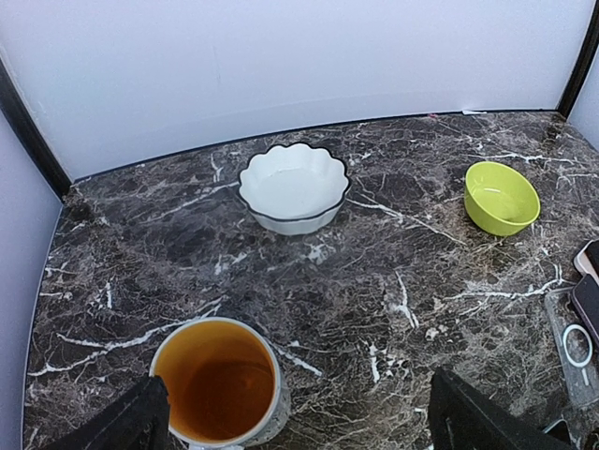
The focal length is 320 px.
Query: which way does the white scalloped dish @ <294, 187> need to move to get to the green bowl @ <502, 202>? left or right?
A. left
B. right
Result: B. right
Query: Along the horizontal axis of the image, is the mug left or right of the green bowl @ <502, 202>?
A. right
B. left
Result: B. left
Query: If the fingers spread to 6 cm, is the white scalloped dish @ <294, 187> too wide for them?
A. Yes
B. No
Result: A. Yes
